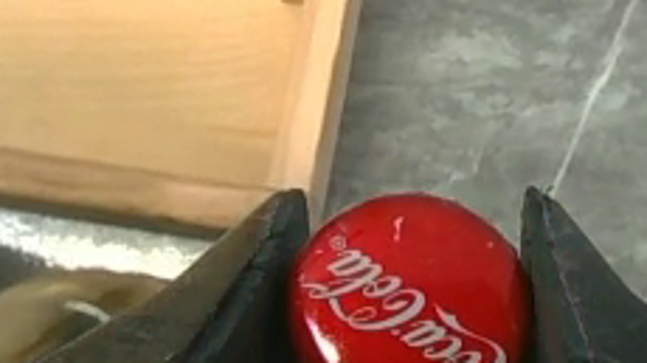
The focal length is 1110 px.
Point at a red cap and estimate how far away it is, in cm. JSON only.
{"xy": [409, 327], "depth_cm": 11.5}
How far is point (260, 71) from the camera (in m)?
0.435
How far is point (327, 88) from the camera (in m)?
0.387
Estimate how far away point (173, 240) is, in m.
0.418
